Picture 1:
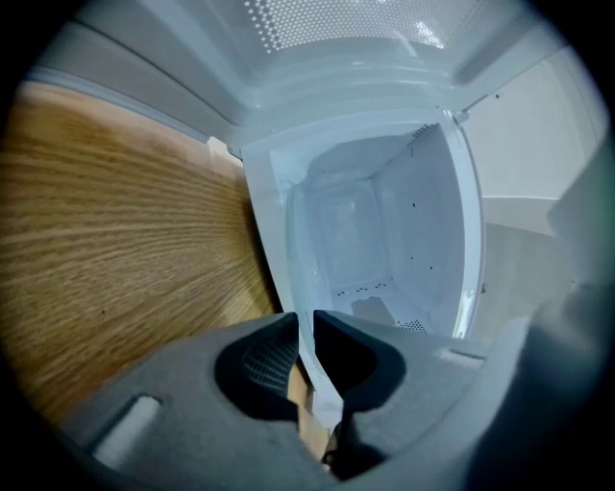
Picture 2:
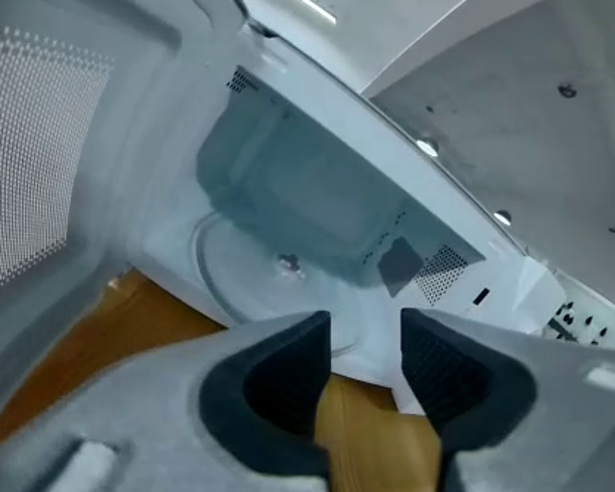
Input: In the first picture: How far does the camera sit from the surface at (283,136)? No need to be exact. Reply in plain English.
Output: Along the camera's viewing axis, the surface at (283,136) is 11 centimetres out.
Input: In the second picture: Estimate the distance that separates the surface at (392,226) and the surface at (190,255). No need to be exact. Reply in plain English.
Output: Measured in 3D, the distance from the surface at (392,226) to the surface at (190,255) is 33 centimetres.
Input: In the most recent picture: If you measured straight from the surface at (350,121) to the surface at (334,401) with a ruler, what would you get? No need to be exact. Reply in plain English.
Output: Taking depth into account, the surface at (350,121) and the surface at (334,401) are 28 centimetres apart.
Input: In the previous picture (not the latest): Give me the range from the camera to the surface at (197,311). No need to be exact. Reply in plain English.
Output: The surface at (197,311) lies at roughly 7 centimetres from the camera.
